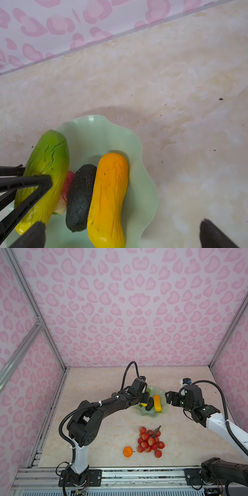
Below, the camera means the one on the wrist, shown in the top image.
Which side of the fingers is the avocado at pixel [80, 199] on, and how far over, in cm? Around 5.4 cm left.
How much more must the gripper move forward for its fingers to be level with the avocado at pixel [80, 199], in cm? 11.3 cm or so.
